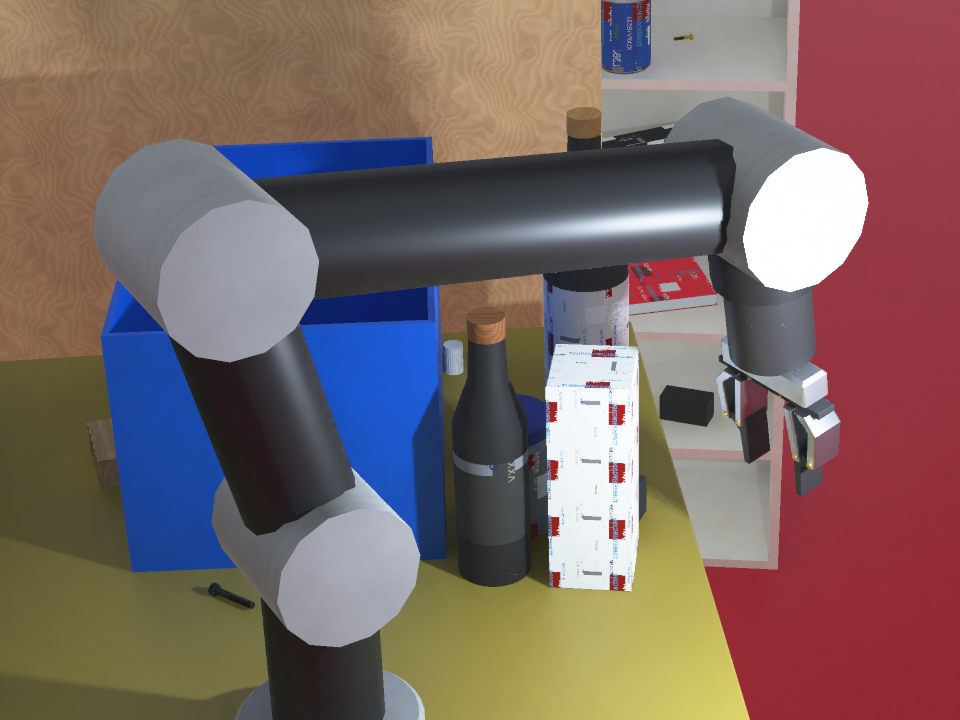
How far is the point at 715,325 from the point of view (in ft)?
10.40

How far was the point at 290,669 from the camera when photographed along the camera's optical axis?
1.46m

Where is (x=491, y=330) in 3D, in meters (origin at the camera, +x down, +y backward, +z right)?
(-0.023, -1.625, 0.009)

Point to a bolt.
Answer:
(219, 591)

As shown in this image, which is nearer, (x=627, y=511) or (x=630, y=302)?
(x=627, y=511)

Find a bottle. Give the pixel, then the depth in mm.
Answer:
(490, 461), 1663 mm

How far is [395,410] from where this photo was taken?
1689 millimetres

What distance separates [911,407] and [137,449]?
2.31 meters

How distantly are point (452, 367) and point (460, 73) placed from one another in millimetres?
430

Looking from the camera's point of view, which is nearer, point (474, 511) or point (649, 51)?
point (474, 511)

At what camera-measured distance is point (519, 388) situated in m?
2.01

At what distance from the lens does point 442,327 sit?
2.46 meters

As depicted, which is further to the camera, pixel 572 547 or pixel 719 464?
pixel 719 464

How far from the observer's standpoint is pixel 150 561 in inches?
68.91

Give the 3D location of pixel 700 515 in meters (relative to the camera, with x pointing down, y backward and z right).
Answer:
(0.252, -3.445, 0.358)

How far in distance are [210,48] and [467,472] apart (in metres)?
0.79

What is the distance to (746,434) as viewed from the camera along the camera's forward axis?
164.1 cm

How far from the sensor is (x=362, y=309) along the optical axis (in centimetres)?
206.5

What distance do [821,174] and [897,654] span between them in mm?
1812
